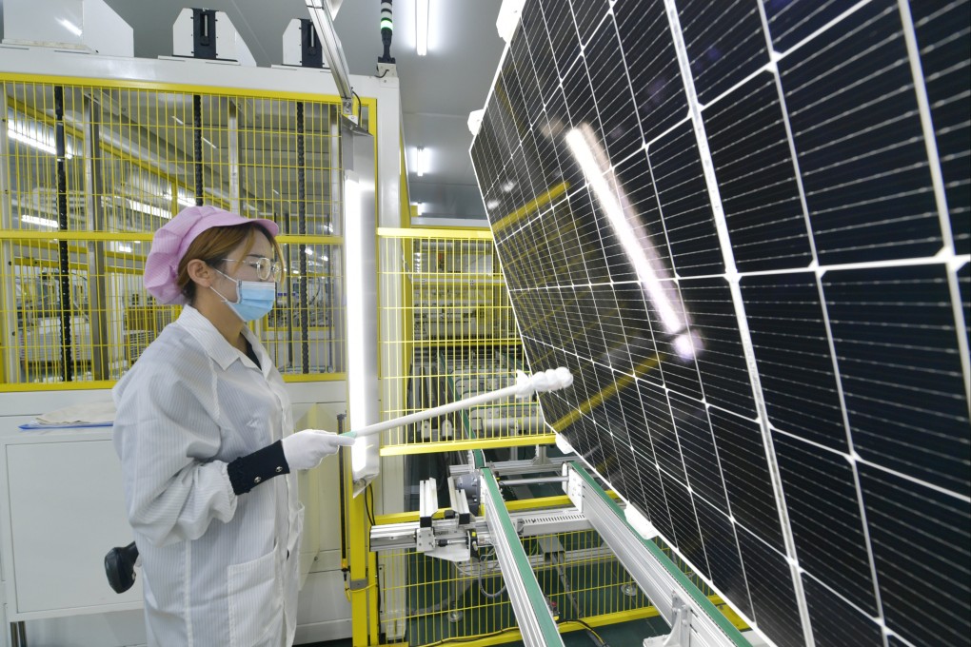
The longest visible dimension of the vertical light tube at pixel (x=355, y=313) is 3 ft.
